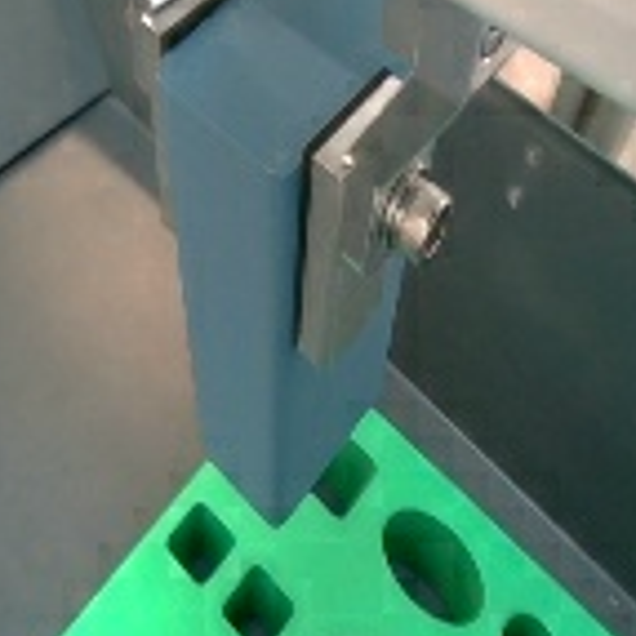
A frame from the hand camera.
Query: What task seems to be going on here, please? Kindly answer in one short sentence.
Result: A gripper seems to be holding a blue block over a board with holes, perhaps to insert it.
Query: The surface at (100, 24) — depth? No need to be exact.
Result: 55 cm, roughly.
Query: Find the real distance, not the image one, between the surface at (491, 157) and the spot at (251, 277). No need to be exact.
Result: Straight line: 27 cm.
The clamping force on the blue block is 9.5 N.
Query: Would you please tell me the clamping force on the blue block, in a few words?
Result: 9.5 N
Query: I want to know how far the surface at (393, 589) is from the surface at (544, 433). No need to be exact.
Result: I'd say 13 cm.
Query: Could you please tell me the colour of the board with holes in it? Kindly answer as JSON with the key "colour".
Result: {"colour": "green"}
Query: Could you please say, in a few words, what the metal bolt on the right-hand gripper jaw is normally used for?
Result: Fastening parts together
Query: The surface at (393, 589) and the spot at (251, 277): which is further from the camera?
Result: Probably the surface at (393, 589).
